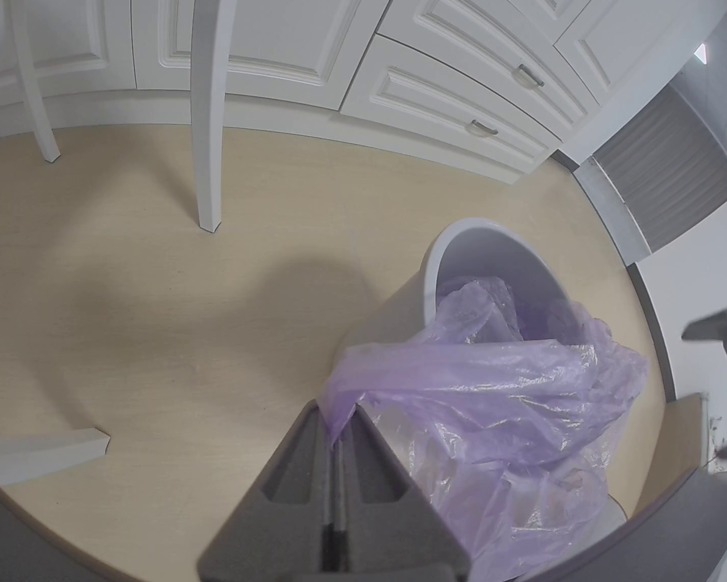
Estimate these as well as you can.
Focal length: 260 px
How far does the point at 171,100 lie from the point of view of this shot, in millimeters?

Roughly 335 mm

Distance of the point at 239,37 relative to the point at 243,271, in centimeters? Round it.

Roughly 39 cm

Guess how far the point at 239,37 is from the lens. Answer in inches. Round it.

Roughly 11 in

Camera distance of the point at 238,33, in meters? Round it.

Roughly 0.27 m

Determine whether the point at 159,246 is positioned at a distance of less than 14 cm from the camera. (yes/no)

No

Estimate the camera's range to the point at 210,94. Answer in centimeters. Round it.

Roughly 17 cm

